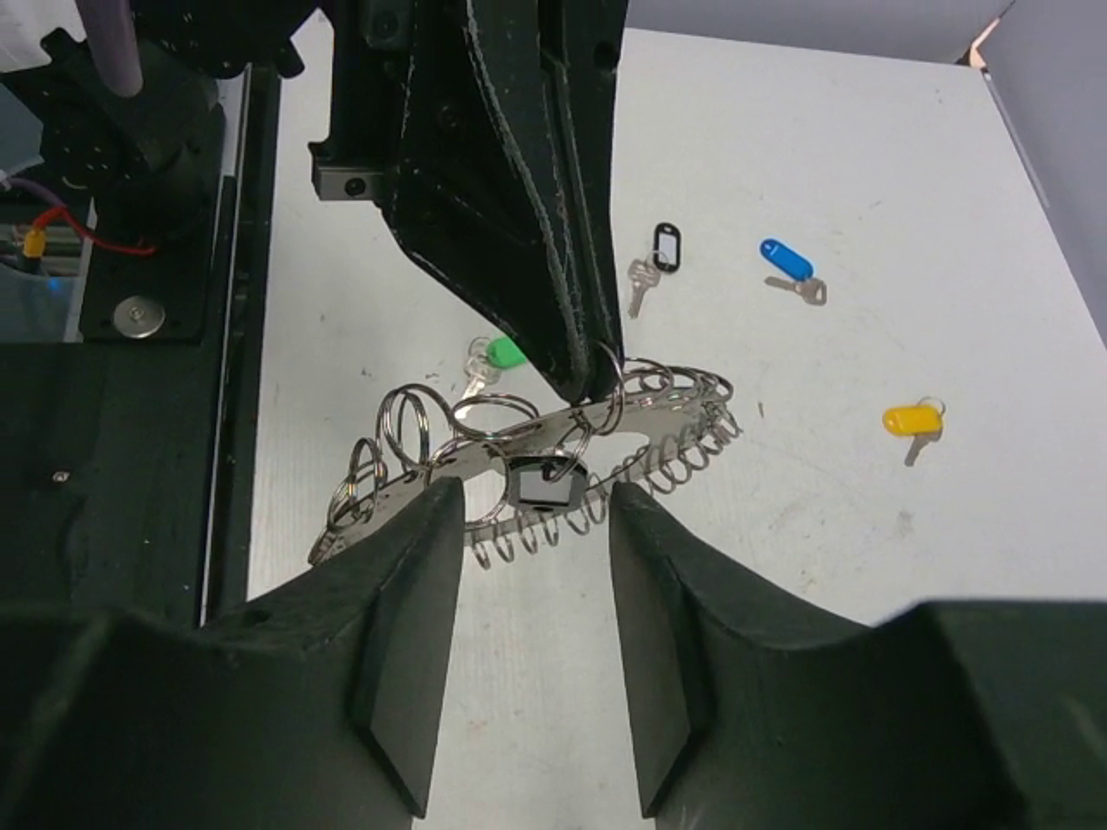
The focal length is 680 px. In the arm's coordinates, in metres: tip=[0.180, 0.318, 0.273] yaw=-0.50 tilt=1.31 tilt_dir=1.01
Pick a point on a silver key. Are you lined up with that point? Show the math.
Silver key: at (644, 275)
Going straight down, the gripper lands at: (446, 643)
Offset right in the image ≈ 0.134 m
Offset up in the image ≈ 0.272 m
Image right, in the arm's axes = (cos(yaw), sin(yaw)) = (cos(-0.50), sin(-0.50)) = (0.878, -0.479)
Image up, in the arm's axes = (-sin(yaw), cos(yaw)) = (0.479, 0.878)
Move = offset right × image right + offset up × image up = 0.134 × (0.878, -0.479) + 0.272 × (0.479, 0.878) = (0.248, 0.175) m
New position = tip + move = (0.180, 0.318) + (0.248, 0.175) = (0.428, 0.493) m
Length of the move = √(0.248² + 0.175²) = 0.304 m
Lined up (within 0.02 m)? 0.304 ≥ 0.02, so no
